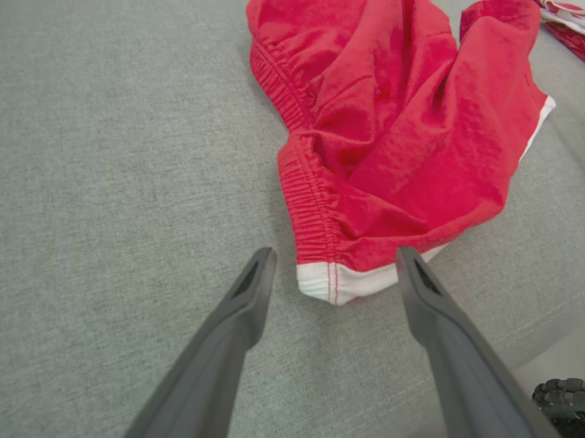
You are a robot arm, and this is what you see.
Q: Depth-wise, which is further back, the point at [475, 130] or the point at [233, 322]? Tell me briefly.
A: The point at [475, 130], I'd say.
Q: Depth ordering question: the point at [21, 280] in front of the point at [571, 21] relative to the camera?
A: yes
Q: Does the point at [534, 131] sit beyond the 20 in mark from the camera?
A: no
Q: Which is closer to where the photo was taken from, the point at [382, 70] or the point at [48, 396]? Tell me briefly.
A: It's the point at [48, 396].
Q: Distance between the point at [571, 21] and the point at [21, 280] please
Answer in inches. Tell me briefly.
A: About 23.5 in.
